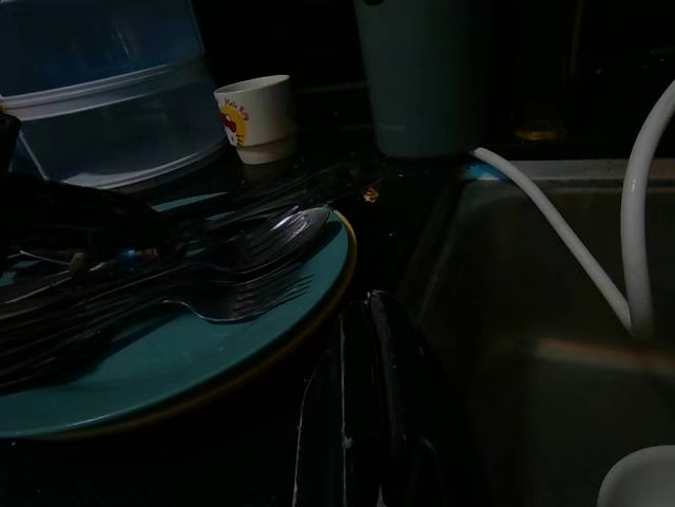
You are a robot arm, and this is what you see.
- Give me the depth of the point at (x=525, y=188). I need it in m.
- about 0.367 m
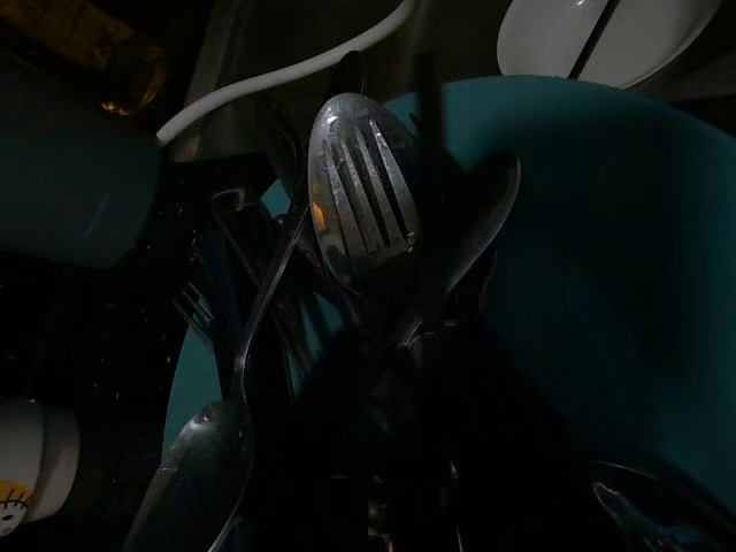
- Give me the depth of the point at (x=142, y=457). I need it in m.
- about 0.262 m
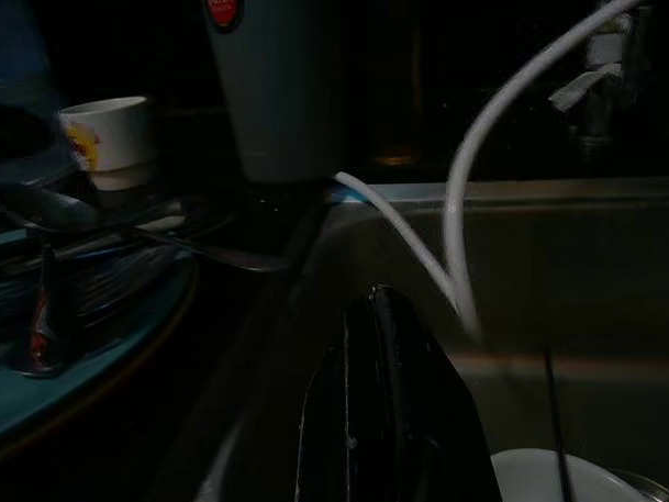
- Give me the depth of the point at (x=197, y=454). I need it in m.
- about 0.188 m
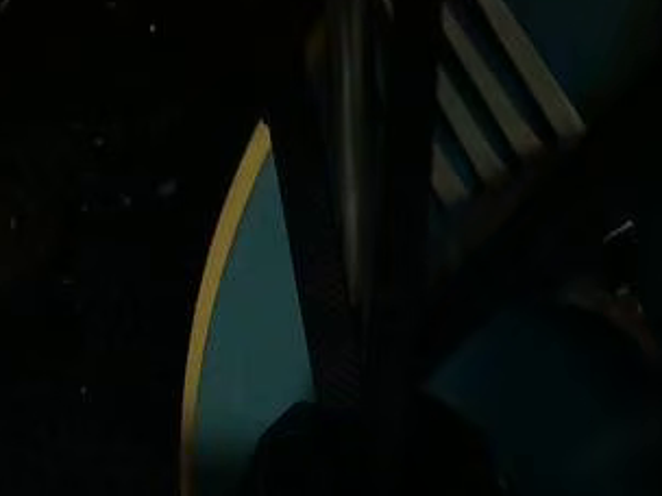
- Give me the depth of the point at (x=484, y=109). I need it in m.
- about 0.128 m
